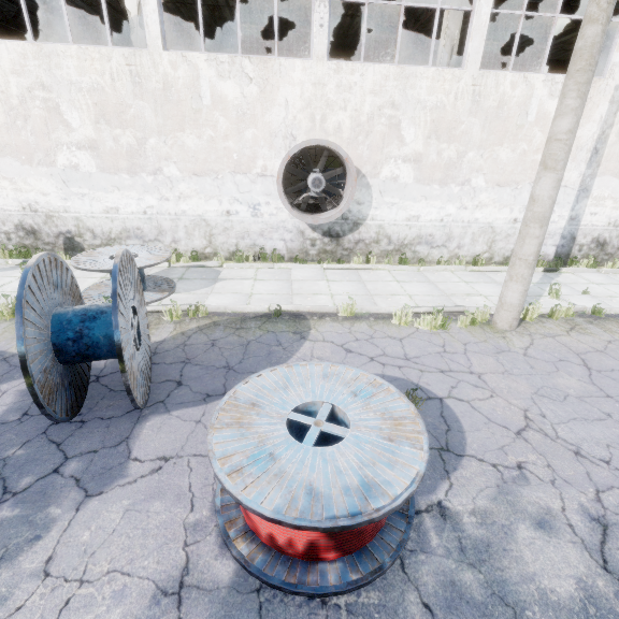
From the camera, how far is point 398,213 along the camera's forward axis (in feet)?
34.7

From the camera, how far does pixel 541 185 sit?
610 cm

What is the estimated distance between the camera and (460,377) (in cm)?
560

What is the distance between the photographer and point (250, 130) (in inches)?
371

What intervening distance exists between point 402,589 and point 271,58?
35.0 ft

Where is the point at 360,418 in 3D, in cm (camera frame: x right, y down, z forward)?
(51, 109, 344)

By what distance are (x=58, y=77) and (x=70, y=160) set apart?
1925 millimetres

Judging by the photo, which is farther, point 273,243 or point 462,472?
point 273,243

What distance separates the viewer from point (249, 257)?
425 inches

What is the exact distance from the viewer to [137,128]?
925 cm

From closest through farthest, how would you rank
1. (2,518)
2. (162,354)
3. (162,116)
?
(2,518)
(162,354)
(162,116)

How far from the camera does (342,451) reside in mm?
3051

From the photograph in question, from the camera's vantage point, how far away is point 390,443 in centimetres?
314

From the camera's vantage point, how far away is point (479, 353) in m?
6.33

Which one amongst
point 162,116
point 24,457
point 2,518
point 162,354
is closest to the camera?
point 2,518

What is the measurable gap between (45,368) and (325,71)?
30.1ft

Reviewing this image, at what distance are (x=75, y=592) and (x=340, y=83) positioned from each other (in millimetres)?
10711

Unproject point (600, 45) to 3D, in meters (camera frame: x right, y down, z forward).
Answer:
(4.45, -4.04, 5.19)

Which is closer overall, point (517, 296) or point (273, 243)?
point (517, 296)

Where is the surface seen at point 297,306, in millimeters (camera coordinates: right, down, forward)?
(-268, -59, 7629)

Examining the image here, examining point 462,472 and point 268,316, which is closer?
point 462,472

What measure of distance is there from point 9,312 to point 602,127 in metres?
15.7

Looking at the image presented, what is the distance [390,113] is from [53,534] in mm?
10753
